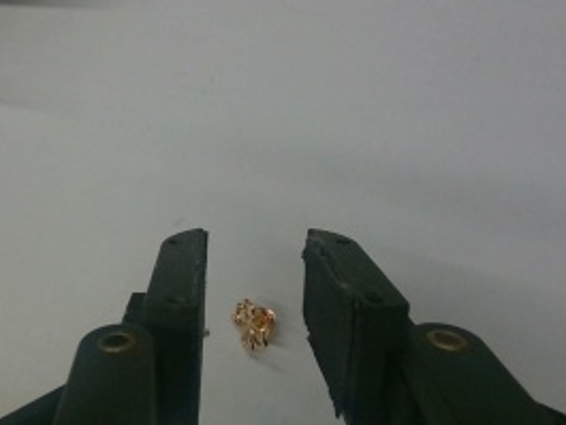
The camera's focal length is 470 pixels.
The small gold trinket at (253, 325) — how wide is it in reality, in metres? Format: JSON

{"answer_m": 0.013}

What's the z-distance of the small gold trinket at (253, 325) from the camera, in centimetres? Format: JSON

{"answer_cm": 16.2}

